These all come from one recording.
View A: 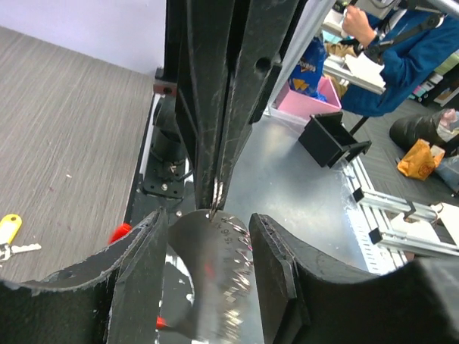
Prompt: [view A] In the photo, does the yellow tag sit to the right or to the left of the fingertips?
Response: Left.

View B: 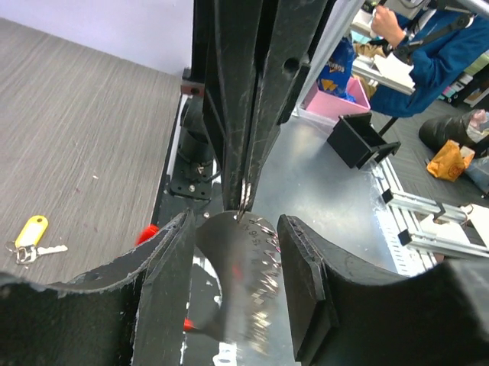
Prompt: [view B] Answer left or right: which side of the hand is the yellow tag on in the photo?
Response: Left.

